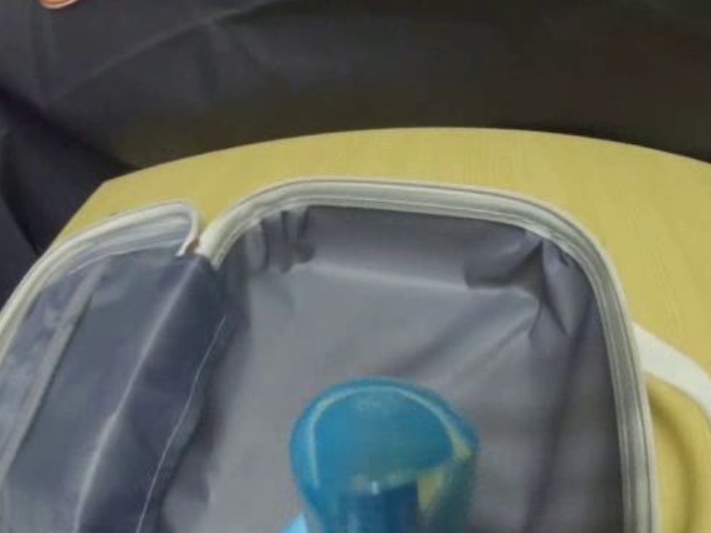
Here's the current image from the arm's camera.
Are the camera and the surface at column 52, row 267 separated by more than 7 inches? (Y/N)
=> Y.
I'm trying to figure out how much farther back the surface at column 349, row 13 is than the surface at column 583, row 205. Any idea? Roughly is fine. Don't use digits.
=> Three inches.
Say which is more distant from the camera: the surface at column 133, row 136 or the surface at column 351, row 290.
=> The surface at column 133, row 136.
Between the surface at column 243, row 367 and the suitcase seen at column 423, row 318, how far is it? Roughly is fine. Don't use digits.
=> Five inches.
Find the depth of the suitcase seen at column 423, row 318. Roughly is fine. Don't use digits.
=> Eleven inches.
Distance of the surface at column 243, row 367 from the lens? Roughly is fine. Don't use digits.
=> Ten inches.
